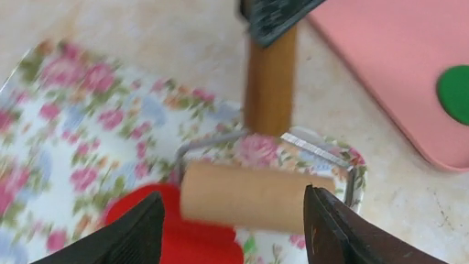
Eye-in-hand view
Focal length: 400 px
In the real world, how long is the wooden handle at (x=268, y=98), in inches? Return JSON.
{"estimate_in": 1.9}
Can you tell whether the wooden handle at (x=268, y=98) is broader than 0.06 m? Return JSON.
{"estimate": false}
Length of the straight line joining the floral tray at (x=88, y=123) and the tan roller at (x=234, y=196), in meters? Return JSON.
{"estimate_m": 0.149}
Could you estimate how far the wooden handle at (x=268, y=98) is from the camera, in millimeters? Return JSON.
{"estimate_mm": 203}
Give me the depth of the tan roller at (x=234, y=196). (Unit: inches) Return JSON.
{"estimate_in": 9.7}
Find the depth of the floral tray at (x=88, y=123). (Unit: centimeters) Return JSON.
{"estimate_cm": 32.1}
